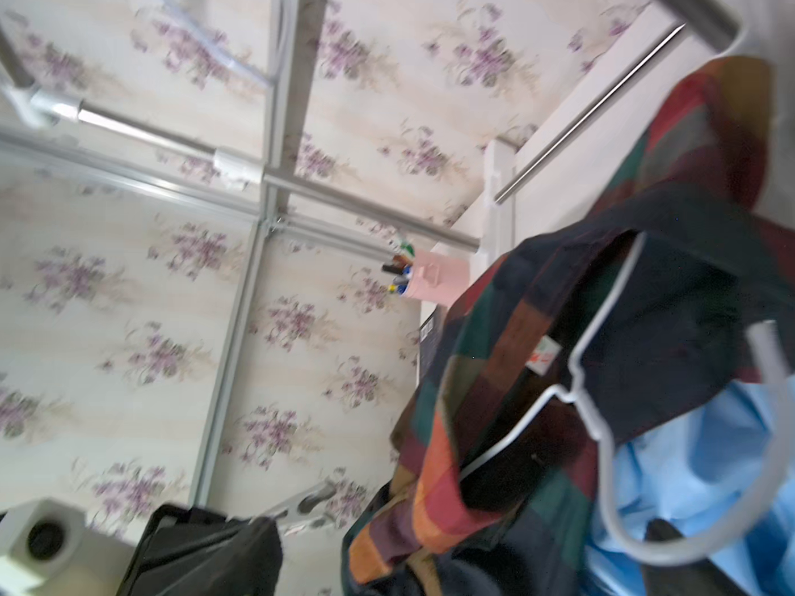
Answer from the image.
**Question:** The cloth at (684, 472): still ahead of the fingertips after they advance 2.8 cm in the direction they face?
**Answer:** yes

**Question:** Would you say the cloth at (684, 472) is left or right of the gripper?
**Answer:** right

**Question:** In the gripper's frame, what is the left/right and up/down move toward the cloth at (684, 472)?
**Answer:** 10.6 cm right, 5.1 cm down

